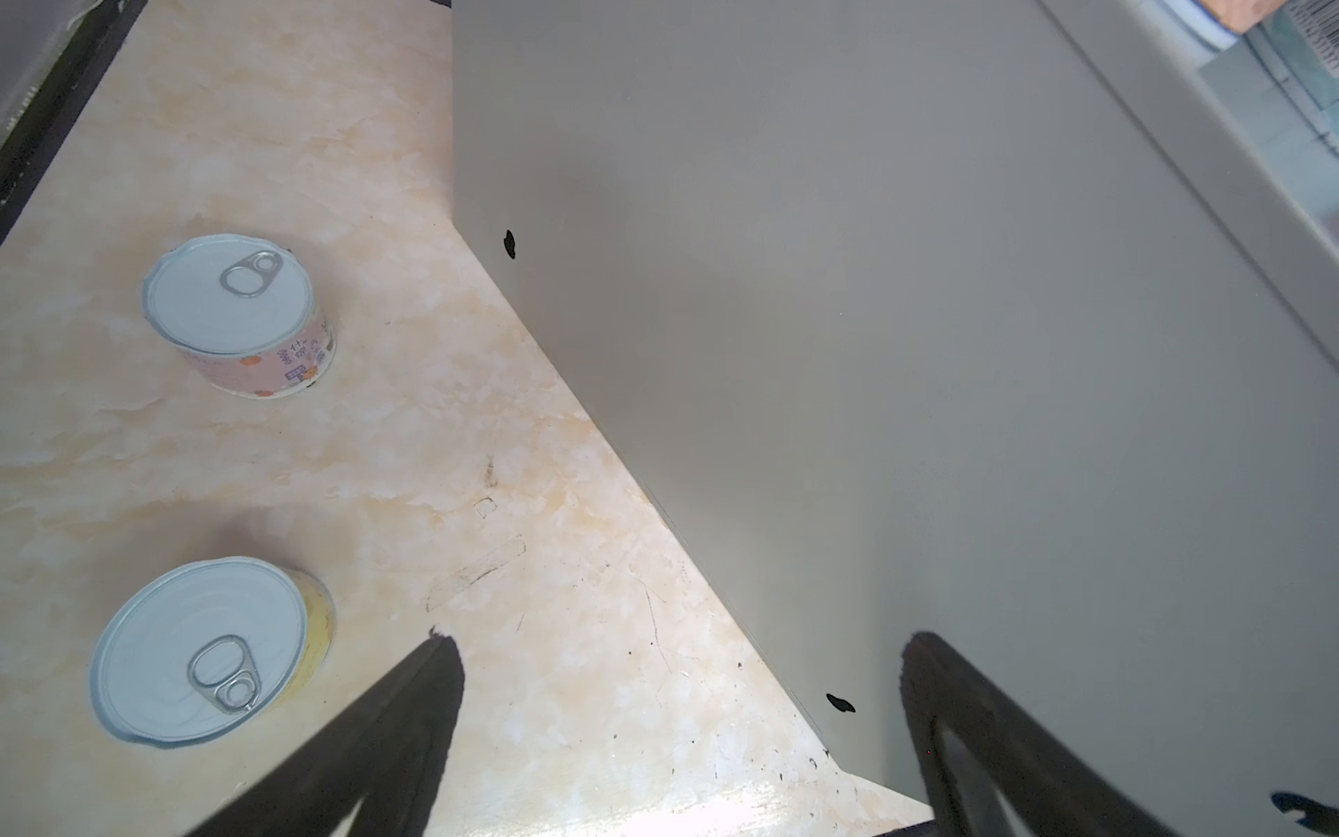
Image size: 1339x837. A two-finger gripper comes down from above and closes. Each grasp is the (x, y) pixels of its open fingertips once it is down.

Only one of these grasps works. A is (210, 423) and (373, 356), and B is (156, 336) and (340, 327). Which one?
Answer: B

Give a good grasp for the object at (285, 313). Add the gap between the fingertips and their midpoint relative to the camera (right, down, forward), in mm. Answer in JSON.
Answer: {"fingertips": [[163, 359], [329, 289]], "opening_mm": 90, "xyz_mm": [-265, -44, 291]}

